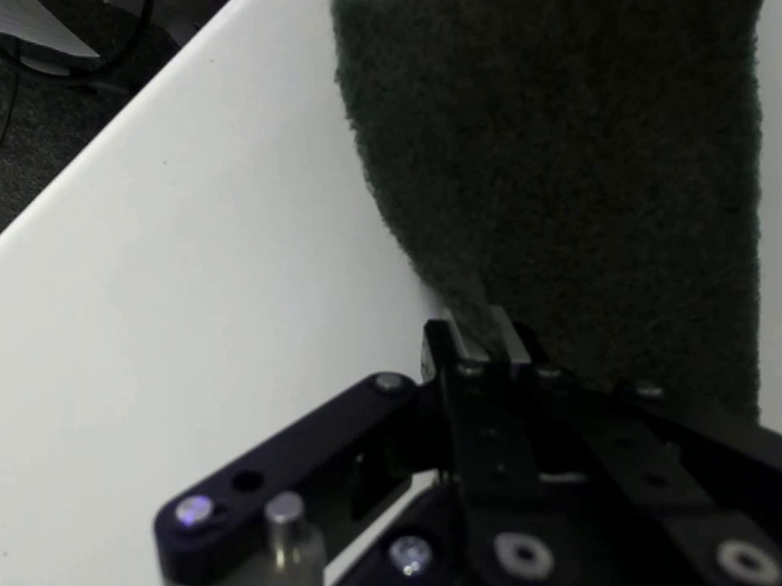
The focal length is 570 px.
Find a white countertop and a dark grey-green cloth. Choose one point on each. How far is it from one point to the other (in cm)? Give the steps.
White countertop: at (113, 340), depth ≈ 17.8 cm
Dark grey-green cloth: at (585, 175), depth ≈ 15.5 cm
Difference across the image ≈ 14.6 cm
Depth difference = 17.8 - 15.5 = 2.3 cm
Distance = sqrt(difference across the image^2 + depth difference^2) = sqrt(14.6^2 + 2.3^2) = 14.8 cm
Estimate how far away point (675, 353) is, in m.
0.162
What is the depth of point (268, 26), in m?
0.153
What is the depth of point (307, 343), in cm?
17.8
